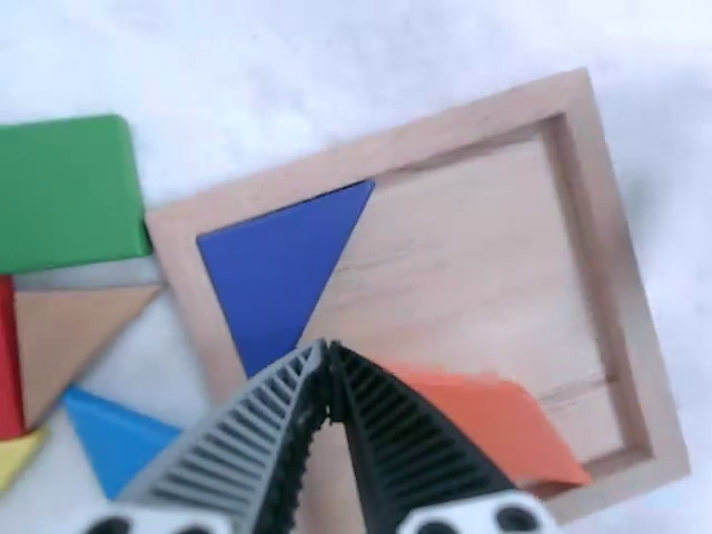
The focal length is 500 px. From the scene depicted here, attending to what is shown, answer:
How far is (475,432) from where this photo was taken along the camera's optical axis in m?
0.143

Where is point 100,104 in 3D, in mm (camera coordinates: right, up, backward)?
(-66, 42, -131)

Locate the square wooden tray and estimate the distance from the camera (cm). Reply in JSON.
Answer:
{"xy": [579, 235], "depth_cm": 14.0}

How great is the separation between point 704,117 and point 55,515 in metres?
0.212

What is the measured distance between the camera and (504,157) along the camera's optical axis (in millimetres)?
136

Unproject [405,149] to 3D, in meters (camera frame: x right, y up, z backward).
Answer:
(0.013, 0.031, -0.132)

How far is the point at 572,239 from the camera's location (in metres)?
0.140

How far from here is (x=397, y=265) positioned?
0.138 meters

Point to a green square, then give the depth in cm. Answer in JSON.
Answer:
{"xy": [68, 189], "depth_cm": 12.3}

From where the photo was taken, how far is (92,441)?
0.130m

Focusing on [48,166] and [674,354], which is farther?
[674,354]

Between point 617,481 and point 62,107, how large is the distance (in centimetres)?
18.2

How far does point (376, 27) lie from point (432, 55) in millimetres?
16

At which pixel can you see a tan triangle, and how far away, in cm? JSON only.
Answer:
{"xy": [68, 333], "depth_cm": 12.7}

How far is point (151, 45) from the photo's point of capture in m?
0.130

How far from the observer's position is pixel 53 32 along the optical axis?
5.05 inches

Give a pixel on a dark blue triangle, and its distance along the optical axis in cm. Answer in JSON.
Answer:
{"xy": [283, 268], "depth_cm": 13.0}

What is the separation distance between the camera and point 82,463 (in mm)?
139

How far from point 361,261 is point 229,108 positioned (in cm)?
5.3
